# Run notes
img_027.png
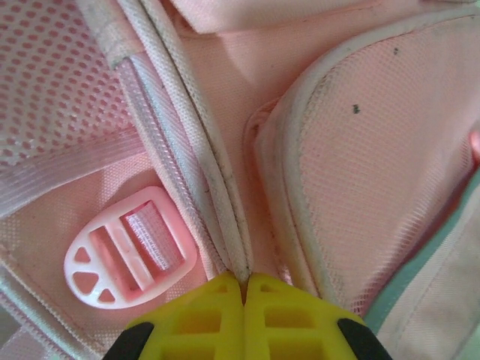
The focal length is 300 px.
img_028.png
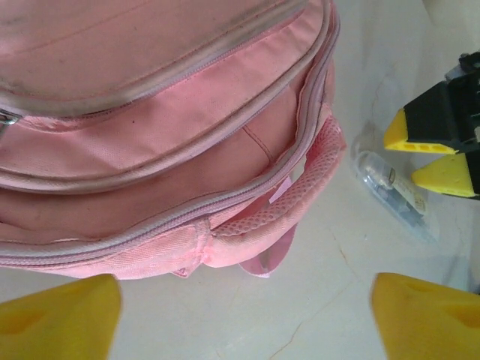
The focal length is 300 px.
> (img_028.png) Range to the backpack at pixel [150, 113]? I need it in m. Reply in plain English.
Measured from the camera, the backpack at pixel [150, 113] is 0.140 m away.
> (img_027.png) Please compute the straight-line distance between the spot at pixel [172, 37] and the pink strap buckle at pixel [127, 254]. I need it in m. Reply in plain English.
The real-world distance between the spot at pixel [172, 37] and the pink strap buckle at pixel [127, 254] is approximately 0.064 m.
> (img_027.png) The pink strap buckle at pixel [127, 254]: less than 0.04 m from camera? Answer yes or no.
no
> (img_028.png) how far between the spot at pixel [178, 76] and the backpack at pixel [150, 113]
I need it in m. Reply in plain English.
The straight-line distance between the spot at pixel [178, 76] and the backpack at pixel [150, 113] is 0.022 m.
